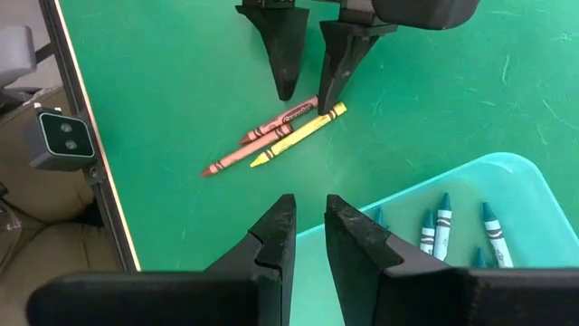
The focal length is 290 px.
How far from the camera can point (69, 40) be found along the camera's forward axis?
32.4 centimetres

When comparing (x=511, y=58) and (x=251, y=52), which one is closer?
(x=511, y=58)

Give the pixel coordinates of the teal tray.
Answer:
(507, 177)

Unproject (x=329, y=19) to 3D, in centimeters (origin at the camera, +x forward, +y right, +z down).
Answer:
(25.2, 3.6, -12.1)

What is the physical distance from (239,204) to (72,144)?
0.167 meters

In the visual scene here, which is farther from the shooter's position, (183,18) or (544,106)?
(183,18)

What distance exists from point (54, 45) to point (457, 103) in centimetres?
41.3

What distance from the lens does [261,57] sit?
0.264 metres

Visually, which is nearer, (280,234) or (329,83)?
(280,234)

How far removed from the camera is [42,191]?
0.606 metres

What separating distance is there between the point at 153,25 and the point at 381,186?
0.271 m

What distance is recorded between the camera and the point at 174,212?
0.268 m

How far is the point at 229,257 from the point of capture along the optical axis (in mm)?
62

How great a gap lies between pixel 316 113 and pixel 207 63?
0.116 m

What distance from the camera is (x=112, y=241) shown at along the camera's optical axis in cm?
28.3

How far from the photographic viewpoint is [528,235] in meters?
0.198

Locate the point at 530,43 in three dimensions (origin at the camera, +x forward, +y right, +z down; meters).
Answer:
(0.212, 0.177, -0.085)

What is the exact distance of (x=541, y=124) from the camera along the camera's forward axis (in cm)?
20.4
